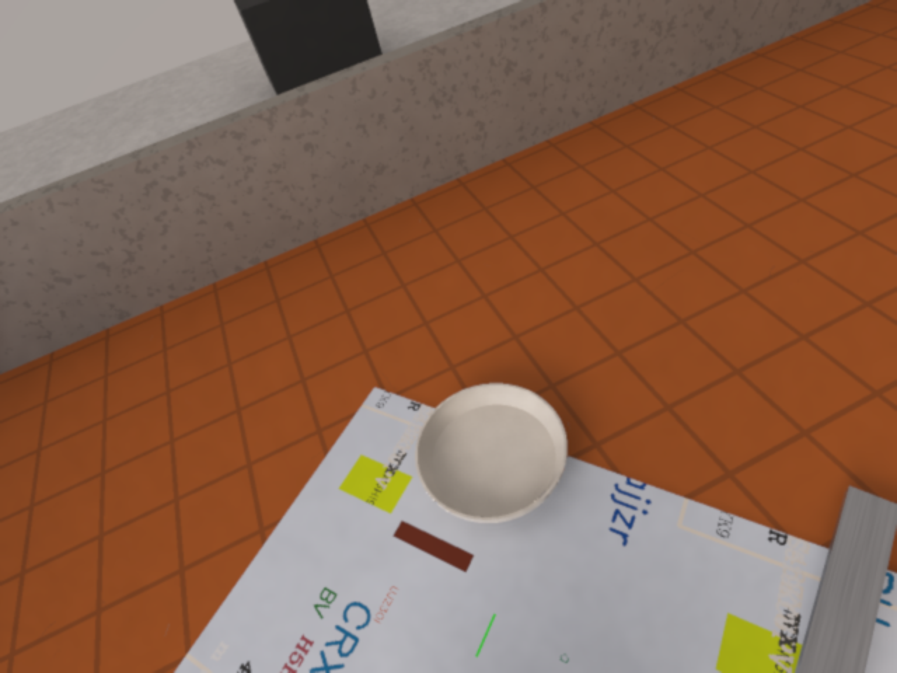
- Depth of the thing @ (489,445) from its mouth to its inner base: 0.5 inches
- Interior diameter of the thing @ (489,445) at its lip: 3.5 inches
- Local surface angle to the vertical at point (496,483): 90°
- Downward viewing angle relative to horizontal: 47°
